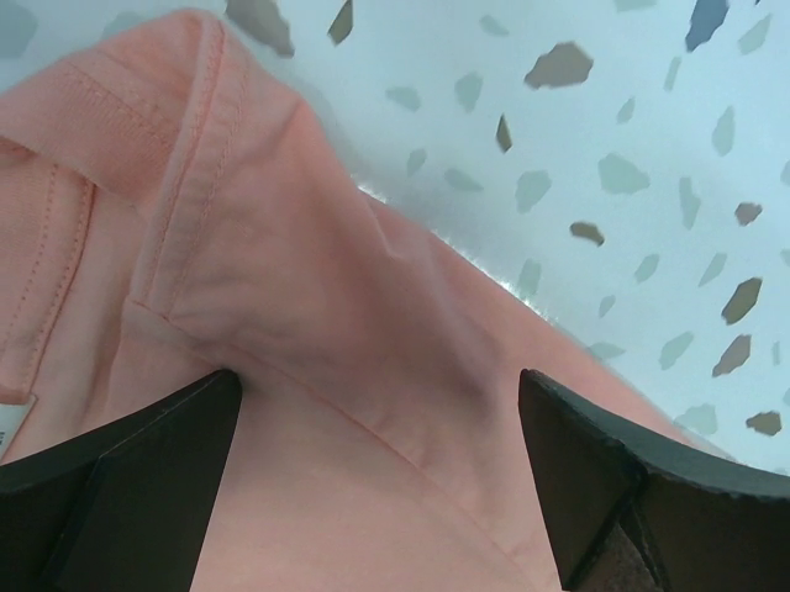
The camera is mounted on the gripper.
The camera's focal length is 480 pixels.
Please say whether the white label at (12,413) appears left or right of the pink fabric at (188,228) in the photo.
left
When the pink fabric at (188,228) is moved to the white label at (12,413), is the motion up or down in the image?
down
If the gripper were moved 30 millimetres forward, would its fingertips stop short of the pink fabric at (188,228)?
no
